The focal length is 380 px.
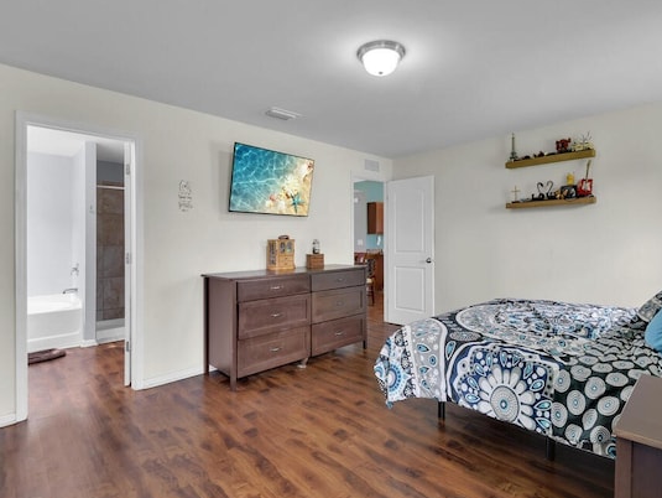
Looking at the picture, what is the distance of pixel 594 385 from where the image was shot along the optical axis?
1.59 meters

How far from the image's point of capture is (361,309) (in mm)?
4137

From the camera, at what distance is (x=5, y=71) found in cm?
255

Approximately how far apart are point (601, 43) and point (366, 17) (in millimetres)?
1454

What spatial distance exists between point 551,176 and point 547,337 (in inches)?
93.3

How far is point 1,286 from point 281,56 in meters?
2.36

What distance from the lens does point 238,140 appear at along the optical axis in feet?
12.2

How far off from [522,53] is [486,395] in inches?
81.1

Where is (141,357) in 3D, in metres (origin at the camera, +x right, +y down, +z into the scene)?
(-1.53, 0.88, 3.17)

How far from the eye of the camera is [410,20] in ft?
6.46

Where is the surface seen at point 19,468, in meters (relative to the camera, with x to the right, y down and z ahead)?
(-1.64, 1.16, 2.10)

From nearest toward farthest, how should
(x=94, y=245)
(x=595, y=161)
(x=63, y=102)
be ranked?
(x=63, y=102)
(x=595, y=161)
(x=94, y=245)

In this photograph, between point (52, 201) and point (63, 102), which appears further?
point (52, 201)

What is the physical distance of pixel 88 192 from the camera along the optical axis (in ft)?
15.0

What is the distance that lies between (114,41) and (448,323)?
2.64m

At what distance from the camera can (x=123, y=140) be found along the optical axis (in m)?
3.10

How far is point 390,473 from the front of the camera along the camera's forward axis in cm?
197

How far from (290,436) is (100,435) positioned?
117cm

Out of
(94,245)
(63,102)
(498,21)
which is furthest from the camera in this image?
(94,245)

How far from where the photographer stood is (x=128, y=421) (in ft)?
8.56

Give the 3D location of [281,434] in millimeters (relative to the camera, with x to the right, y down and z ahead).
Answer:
(-302, 1147, 2397)

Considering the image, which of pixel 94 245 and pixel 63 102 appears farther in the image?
pixel 94 245

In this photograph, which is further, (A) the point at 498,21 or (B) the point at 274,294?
(B) the point at 274,294
